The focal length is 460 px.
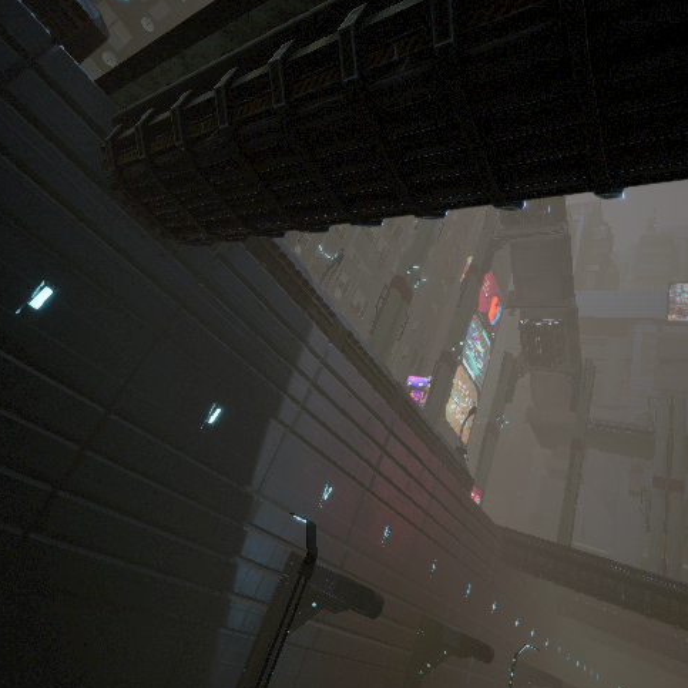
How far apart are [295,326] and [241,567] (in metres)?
7.76

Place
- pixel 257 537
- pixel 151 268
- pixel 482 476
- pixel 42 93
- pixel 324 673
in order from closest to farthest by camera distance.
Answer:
pixel 42 93 < pixel 151 268 < pixel 257 537 < pixel 324 673 < pixel 482 476

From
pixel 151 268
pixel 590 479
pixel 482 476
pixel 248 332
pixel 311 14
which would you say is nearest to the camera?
pixel 311 14

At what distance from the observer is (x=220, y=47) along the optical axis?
324 inches

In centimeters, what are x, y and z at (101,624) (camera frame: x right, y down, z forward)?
(-588, 676, 1154)

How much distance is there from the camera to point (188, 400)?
12961 millimetres

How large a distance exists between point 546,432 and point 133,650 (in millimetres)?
46822

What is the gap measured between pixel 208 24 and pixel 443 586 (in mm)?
28699

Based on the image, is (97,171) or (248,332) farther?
(248,332)

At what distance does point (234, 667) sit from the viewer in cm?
1507

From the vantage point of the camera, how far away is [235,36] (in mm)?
7902

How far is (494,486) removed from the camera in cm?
7285

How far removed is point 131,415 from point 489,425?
3899cm

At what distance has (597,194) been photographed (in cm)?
593

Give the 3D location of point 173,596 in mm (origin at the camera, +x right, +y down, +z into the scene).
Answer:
(-4629, 6754, 12831)

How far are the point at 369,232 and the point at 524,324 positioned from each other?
1744cm

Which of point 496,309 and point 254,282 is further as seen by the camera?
point 496,309

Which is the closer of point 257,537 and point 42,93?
point 42,93

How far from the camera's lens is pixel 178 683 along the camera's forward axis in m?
13.5

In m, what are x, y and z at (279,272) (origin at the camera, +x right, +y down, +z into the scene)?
(-2.26, -2.55, 15.85)

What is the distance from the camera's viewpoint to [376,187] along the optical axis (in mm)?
7140

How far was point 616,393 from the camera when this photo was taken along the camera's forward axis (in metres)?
63.4

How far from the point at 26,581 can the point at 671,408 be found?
4944 cm
